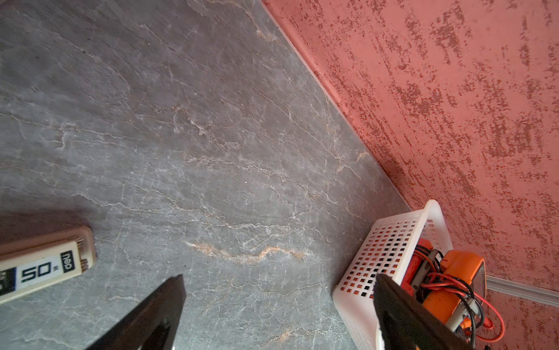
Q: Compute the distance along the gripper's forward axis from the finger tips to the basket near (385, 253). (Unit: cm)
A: 16.3 cm
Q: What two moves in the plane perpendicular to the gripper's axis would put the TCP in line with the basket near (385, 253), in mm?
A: Right by 172 mm, down by 159 mm
